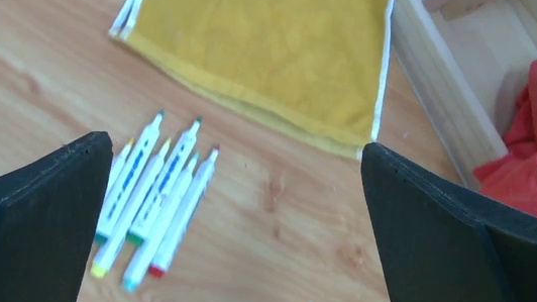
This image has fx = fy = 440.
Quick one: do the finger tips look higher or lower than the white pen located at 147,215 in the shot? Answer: Higher.
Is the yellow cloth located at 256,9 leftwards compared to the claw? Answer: No.
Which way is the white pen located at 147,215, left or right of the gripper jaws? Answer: Left.
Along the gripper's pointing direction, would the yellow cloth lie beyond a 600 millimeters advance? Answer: No.
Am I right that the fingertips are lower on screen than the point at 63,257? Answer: No.
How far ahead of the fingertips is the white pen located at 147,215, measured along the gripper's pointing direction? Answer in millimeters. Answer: Approximately 53 millimeters.
